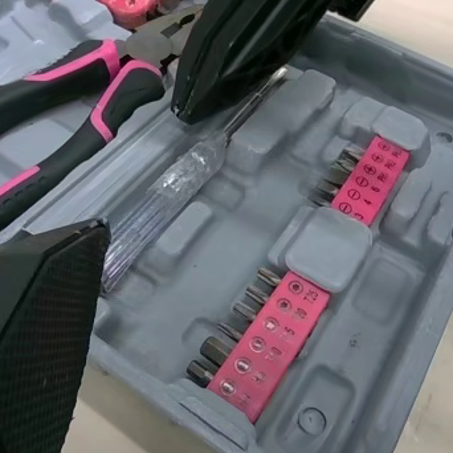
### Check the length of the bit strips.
Roughly 4.6 centimeters.

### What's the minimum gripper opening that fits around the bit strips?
I'd say 2.3 centimeters.

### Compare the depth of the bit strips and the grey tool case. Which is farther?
It would be the grey tool case.

